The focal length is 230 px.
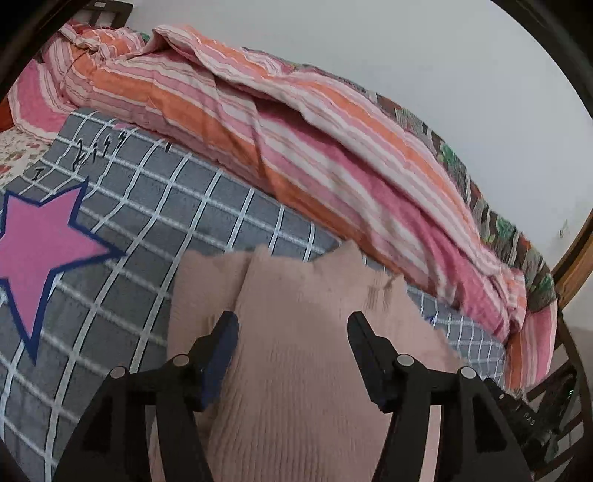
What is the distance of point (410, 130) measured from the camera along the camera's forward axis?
12.55 inches

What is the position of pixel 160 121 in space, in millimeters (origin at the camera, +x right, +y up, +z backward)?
(-176, 181, -225)

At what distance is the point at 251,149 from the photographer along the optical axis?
24.8 centimetres

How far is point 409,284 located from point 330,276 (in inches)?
6.26

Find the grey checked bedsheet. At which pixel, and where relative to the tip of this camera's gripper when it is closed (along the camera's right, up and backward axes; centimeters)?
(185,207), offset (-10.8, 8.5, -7.5)

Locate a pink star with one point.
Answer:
(40, 237)

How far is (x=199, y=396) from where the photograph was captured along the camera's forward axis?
61 millimetres

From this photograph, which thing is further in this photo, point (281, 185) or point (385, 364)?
point (281, 185)

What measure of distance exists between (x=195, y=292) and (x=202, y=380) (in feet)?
0.27

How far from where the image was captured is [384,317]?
0.840 feet

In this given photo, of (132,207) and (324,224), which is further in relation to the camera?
(324,224)

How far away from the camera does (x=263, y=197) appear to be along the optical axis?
9.81 inches

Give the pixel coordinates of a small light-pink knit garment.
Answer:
(307, 307)

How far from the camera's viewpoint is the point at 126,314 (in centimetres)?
12.3

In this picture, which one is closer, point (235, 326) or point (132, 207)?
point (235, 326)

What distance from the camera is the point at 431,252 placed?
30.4 centimetres

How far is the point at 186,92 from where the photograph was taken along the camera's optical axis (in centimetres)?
21.3

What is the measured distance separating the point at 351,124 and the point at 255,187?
5.75 inches

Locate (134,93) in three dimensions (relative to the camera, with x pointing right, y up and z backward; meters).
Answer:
(-0.226, 0.234, -0.200)

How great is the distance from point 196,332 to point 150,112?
29.2 cm
